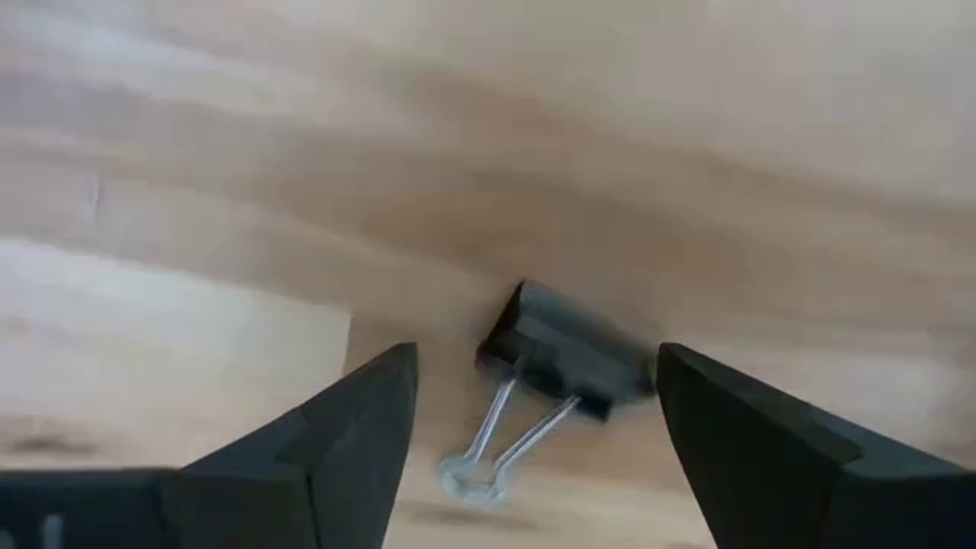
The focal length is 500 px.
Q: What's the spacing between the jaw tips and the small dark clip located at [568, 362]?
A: About 5 millimetres.
